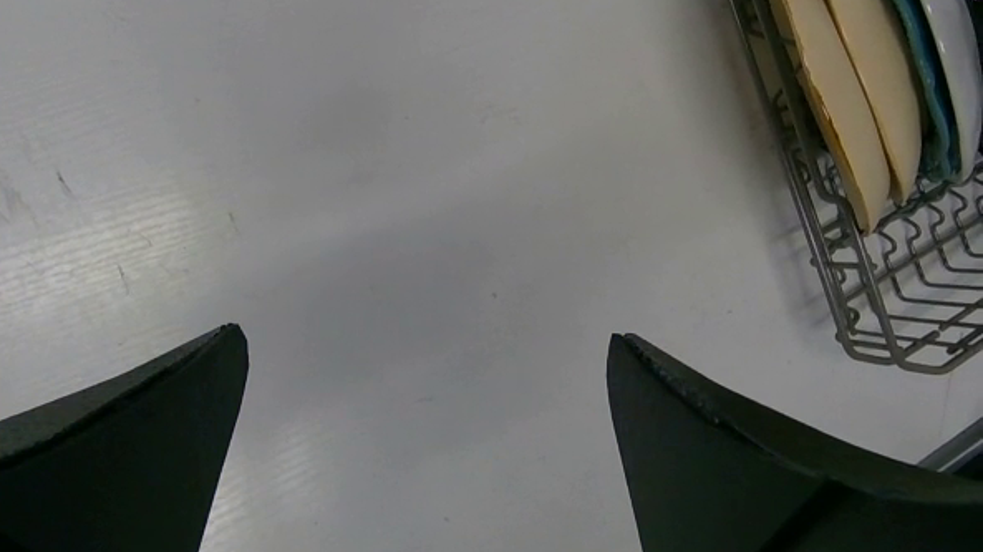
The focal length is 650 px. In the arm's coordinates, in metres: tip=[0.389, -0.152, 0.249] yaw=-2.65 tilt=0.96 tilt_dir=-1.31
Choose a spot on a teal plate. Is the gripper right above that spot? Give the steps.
Teal plate: at (924, 58)
Spot straight below the gripper: (315, 308)
Gap right in the image ≈ 0.280 m
Gap up in the image ≈ 0.131 m
Image right, in the arm's axes = (cos(yaw), sin(yaw)) = (cos(-2.65), sin(-2.65)) = (-0.882, -0.472)
Image up, in the arm's axes = (-sin(yaw), cos(yaw)) = (0.472, -0.882)
Move = gap right × image right + gap up × image up = 0.280 × (-0.882, -0.472) + 0.131 × (0.472, -0.882) = (-0.185, -0.248) m
Goal = tip + move = (0.389, -0.152) + (-0.185, -0.248) = (0.204, -0.400) m
Length of the move = √((-0.185)² + (-0.248)²) = 0.309 m
Lined up (within 0.02 m)? 0.309 ≥ 0.02, so no
